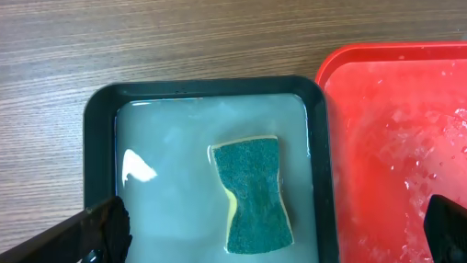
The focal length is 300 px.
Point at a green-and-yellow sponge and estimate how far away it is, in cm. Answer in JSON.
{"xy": [250, 193], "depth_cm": 24.1}
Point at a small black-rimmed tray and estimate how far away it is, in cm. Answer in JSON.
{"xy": [99, 152], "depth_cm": 22.7}
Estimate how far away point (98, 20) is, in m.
0.273
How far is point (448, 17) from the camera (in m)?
0.315
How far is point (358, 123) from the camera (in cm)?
28.6
